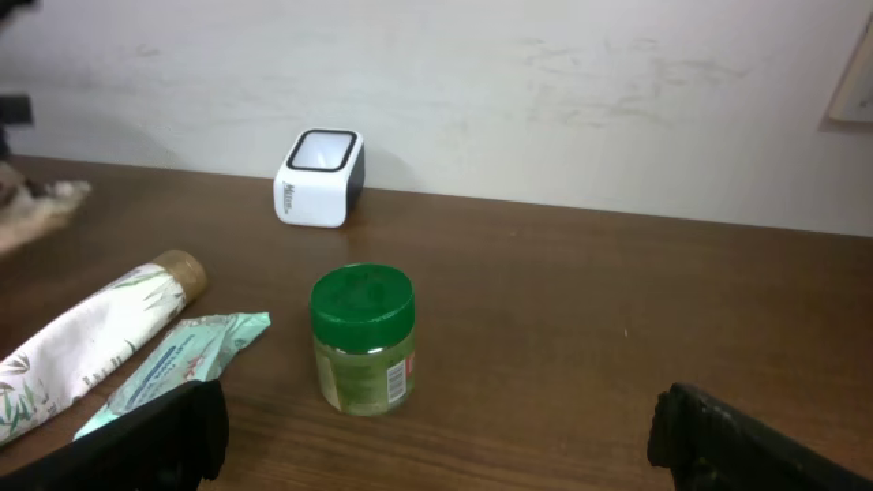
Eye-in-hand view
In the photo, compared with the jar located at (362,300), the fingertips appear lower.
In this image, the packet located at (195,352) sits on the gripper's left.
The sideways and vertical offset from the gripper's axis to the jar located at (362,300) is 45 millimeters to the left and 75 millimeters down.
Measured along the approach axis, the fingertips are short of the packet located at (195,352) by 165 millimeters.
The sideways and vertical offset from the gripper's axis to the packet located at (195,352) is 160 millimeters to the left and 117 millimeters down.
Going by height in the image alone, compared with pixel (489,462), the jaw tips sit higher.
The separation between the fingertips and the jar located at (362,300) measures 186 millimeters.
